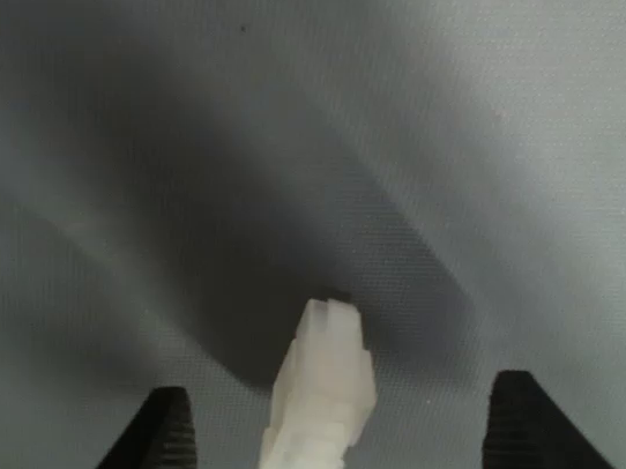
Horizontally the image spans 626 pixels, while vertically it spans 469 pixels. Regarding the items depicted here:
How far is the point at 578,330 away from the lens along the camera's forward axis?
13.0cm

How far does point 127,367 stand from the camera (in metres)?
0.135

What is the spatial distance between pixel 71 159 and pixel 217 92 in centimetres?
2.7

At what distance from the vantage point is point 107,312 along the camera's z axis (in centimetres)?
12.9

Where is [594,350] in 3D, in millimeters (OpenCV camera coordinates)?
(52, 22, 132)

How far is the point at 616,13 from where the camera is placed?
104mm

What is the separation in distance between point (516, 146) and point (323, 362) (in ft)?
0.152

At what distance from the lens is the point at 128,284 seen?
12.6cm

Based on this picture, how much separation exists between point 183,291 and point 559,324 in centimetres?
6.9

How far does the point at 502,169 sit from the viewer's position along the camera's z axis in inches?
4.53

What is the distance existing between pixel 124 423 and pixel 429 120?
0.085m

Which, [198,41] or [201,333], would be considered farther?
[201,333]

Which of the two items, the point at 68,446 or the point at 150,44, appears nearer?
the point at 150,44

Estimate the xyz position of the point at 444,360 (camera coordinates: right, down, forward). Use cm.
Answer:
(2.5, 2.4, 13.4)

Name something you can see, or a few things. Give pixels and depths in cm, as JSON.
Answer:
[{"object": "white terminal", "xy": [319, 414], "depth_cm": 10.8}]

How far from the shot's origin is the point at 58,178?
0.383ft

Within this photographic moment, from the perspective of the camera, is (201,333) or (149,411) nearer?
(149,411)

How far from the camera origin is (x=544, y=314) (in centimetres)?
12.8
